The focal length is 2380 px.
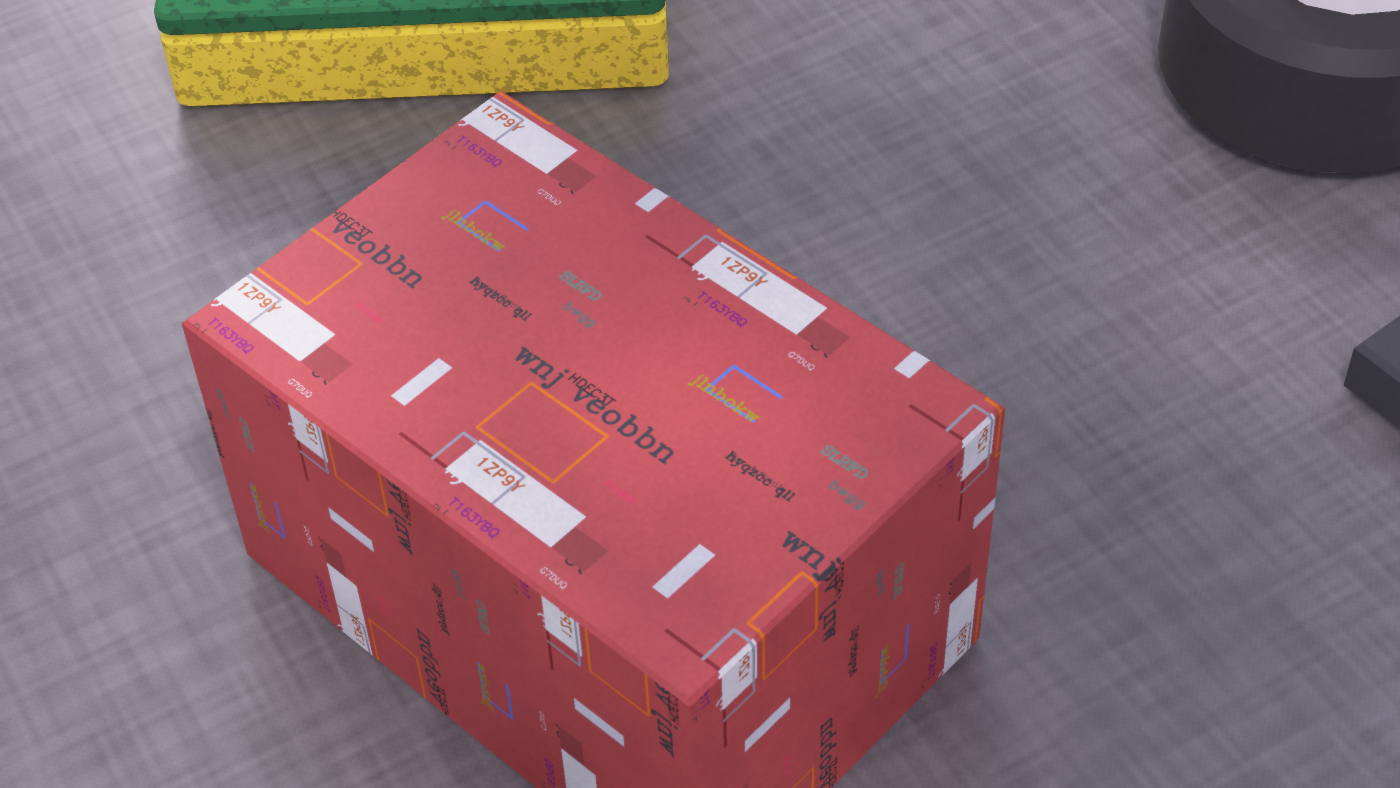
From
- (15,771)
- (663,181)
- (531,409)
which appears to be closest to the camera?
(531,409)

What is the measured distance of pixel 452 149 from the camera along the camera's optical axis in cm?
42.4

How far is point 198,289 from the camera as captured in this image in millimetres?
496

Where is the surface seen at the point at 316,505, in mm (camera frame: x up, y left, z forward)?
(-19, 66, 407)

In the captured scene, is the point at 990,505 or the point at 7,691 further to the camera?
the point at 7,691

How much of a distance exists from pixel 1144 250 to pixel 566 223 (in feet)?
0.470

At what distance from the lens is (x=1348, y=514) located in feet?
1.478

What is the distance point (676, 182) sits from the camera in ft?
1.682

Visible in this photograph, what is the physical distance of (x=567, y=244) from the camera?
0.409 meters

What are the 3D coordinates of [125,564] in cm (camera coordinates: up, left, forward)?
(-3.2, 10.9, 45.0)

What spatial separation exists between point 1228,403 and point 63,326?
0.777 ft

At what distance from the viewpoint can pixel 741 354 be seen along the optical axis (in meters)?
0.391

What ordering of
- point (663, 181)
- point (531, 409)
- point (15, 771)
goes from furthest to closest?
point (663, 181) → point (15, 771) → point (531, 409)

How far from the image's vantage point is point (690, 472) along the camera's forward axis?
37.6cm

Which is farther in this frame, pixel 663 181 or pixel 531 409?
pixel 663 181

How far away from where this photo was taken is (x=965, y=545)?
0.402 metres

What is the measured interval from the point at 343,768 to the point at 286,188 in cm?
14.8

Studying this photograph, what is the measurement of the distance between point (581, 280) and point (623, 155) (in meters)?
0.120

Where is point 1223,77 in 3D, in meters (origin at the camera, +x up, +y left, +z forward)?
(0.067, -0.110, 0.500)

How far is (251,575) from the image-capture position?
1.468ft

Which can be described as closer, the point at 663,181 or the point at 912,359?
the point at 912,359

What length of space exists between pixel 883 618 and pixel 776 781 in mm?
32

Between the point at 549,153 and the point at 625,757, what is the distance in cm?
11.1
